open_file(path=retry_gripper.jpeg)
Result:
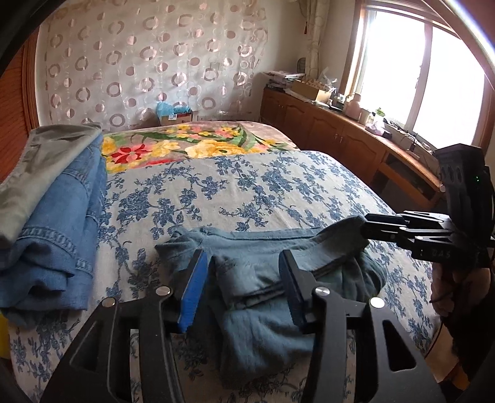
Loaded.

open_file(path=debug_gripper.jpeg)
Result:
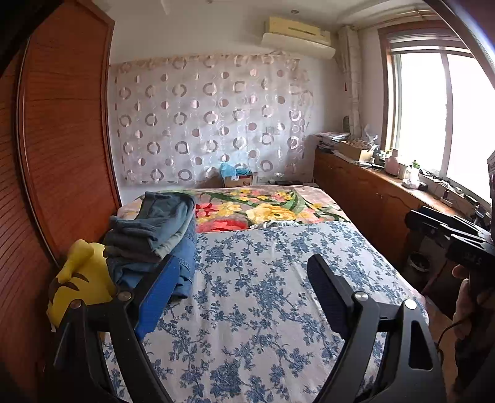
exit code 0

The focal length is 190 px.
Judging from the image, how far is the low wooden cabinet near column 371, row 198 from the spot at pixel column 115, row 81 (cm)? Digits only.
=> 274.3
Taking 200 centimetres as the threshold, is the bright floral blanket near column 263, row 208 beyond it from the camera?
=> no
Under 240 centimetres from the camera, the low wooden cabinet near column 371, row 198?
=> yes
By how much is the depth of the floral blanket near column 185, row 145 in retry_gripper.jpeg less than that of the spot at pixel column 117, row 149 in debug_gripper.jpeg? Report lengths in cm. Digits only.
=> 81.5
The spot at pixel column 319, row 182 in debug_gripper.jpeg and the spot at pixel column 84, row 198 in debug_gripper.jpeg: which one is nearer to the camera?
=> spot at pixel column 84, row 198 in debug_gripper.jpeg
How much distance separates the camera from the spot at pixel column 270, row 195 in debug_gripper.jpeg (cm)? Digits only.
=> 135.3
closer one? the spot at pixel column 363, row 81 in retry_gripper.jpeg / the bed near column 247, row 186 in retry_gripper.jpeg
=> bed near column 247, row 186 in retry_gripper.jpeg
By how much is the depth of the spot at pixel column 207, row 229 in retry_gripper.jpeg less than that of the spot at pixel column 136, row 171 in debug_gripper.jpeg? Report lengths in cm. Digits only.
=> 165.1
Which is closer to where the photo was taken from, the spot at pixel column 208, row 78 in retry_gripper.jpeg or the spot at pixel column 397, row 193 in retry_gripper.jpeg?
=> spot at pixel column 397, row 193 in retry_gripper.jpeg
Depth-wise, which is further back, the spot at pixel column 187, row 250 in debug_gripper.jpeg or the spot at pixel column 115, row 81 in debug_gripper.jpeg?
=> spot at pixel column 115, row 81 in debug_gripper.jpeg
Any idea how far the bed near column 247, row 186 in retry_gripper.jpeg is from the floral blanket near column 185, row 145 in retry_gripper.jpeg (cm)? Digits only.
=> 71.4
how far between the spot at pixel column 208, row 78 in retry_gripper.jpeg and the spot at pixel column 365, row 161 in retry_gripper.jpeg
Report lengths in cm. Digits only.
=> 151.9
